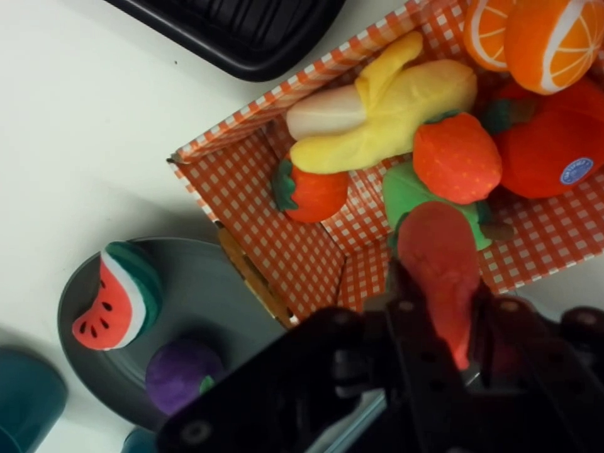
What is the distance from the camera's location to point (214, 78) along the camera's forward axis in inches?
13.87

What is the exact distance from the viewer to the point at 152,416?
502 mm

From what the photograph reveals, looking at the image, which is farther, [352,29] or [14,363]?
[14,363]

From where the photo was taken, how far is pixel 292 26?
12.09 inches

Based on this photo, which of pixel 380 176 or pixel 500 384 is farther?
pixel 380 176

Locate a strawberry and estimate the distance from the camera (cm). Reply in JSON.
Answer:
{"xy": [456, 156], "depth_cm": 25.7}

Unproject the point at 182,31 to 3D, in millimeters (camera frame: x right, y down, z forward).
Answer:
(-79, -130, 316)

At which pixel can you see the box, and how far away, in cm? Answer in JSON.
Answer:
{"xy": [273, 219], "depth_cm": 33.1}

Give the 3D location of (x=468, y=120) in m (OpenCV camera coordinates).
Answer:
(0.098, -0.063, 0.265)

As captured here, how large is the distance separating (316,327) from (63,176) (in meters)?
0.368

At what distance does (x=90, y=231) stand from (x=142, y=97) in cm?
14.2

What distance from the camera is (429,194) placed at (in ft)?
0.969

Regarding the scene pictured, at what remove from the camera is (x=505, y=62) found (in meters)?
0.270

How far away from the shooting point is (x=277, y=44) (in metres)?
0.324

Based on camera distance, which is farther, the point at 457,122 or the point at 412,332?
the point at 457,122

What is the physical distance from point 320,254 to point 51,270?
0.275 metres

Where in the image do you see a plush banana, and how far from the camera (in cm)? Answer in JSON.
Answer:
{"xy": [392, 113], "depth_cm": 28.1}

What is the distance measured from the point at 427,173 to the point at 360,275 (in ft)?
0.392

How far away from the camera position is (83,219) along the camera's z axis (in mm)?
432

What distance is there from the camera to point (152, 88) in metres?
0.364
